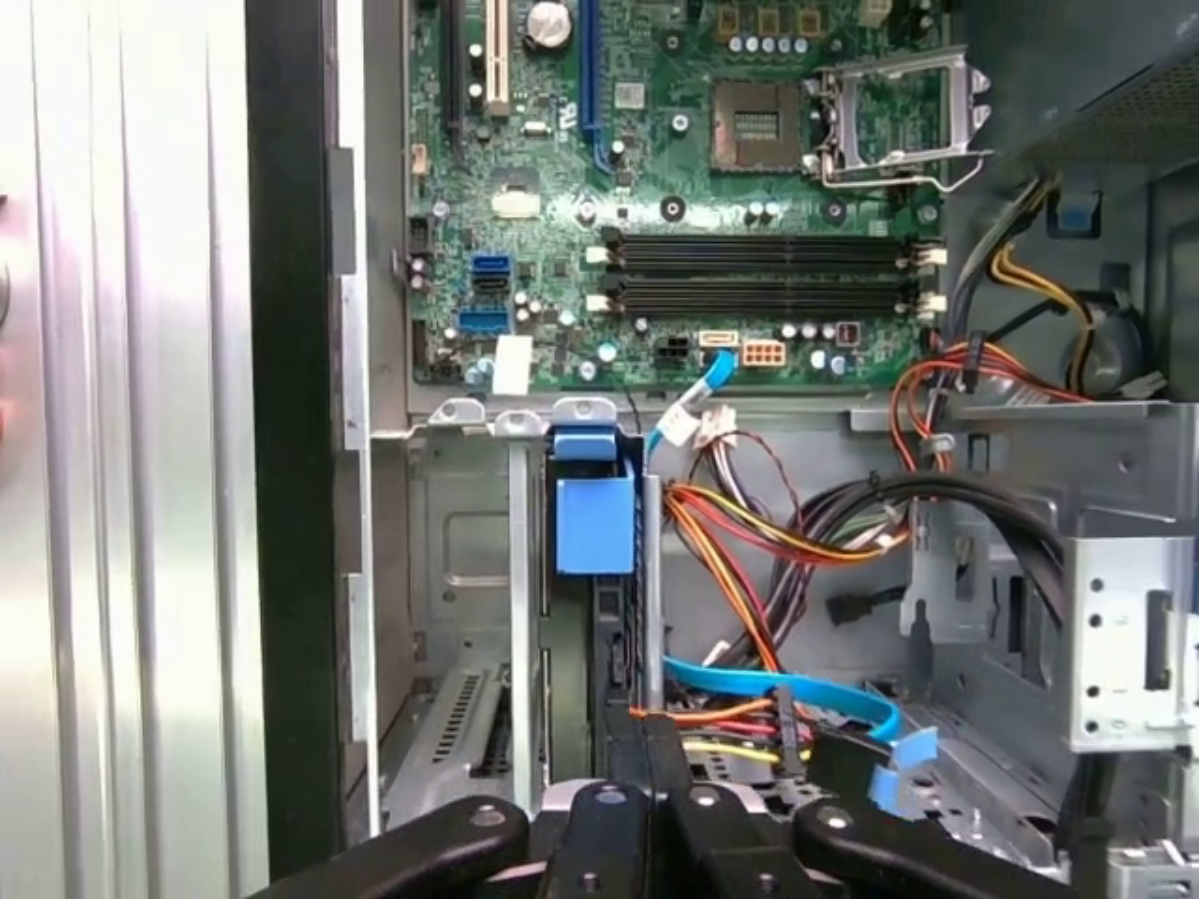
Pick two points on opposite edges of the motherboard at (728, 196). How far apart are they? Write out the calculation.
Physical span ≈ 24.1 cm
Endpoints: (409, 196), (939, 196)
Span in pixels = 939 − 409 = 530 px
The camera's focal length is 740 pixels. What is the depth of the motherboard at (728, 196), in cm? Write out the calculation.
Depth = focal length × physical span / span in pixels = 740 × 24.1 / 530 = 33.6 cm
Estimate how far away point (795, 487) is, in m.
0.355
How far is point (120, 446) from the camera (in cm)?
35.0
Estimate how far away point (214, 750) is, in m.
0.359
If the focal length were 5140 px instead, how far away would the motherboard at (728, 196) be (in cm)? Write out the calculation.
Depth = focal length × physical span / span in pixels = 5140 × 24.1 / 530 = 233.7 cm
